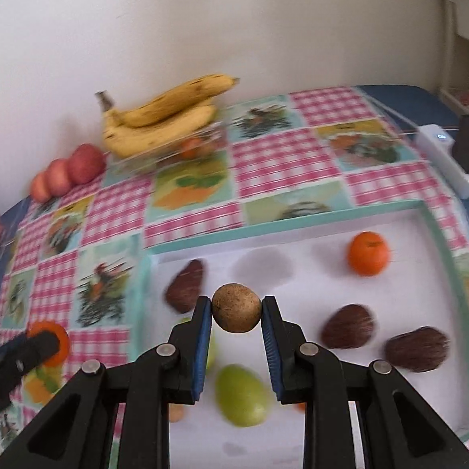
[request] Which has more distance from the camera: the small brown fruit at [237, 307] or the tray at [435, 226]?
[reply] tray
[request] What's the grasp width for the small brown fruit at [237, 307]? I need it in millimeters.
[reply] 22
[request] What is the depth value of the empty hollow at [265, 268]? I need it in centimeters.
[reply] 22.5
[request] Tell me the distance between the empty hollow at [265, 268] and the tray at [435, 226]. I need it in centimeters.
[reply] 17.1
